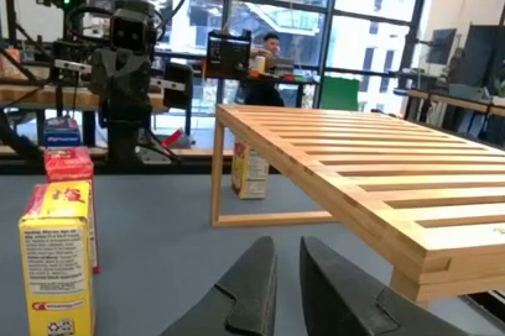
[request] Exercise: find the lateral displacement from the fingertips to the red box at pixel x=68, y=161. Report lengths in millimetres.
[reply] Left: 189 mm.
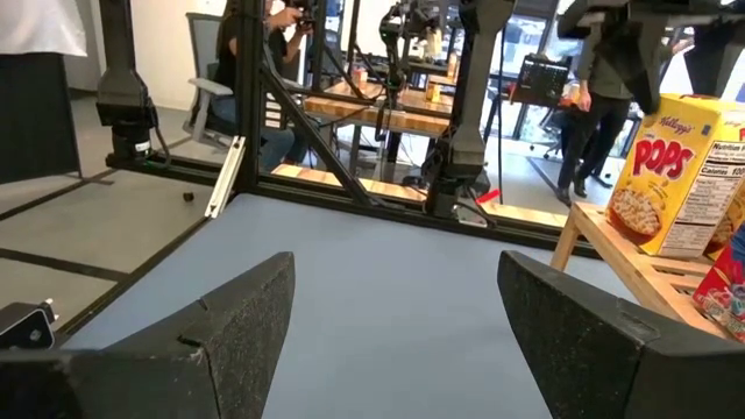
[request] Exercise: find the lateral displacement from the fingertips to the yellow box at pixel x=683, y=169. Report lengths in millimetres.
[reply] Right: 228 mm.
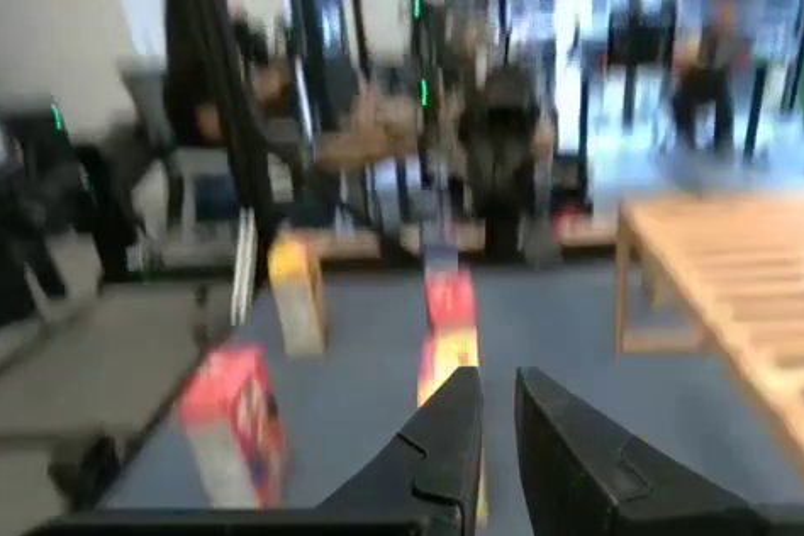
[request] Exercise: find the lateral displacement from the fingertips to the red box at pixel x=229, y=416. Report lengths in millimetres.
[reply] Left: 168 mm.
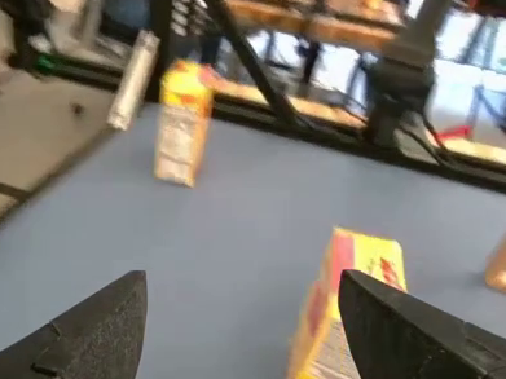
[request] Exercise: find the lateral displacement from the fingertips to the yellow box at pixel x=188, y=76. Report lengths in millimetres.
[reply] Left: 39 mm.
